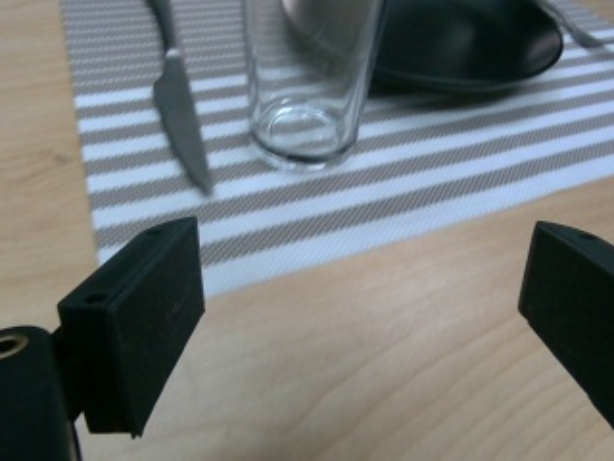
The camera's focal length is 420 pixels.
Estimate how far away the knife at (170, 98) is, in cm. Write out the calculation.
True size ≈ 2.1 cm
Edge pixels: (153, 103), (191, 94)
Size in the image = √((191 − 153)² + (103 − 94)²) = 39 px
Distance from the camera = focal length × true size / size in the image = 420 × 2.1 / 39 = 22.6 cm
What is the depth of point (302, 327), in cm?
16.0
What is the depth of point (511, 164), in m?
0.235
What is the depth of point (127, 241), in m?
0.177
